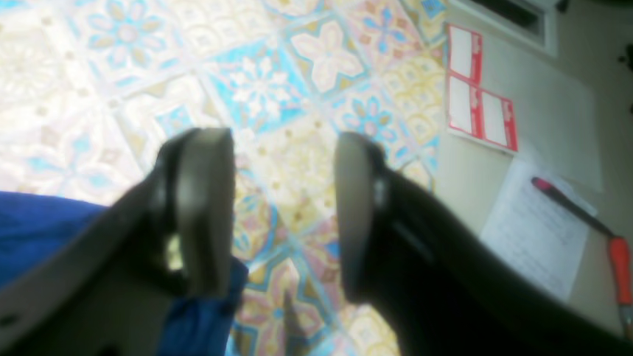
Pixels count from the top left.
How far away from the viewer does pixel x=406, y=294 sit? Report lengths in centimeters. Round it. 8 centimeters
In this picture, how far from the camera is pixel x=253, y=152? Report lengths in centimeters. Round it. 35 centimeters
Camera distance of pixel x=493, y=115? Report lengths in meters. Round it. 0.51 meters
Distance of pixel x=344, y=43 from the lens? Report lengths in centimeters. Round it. 44 centimeters
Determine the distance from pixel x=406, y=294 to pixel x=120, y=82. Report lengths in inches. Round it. 12 inches
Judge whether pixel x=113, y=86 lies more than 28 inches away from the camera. no
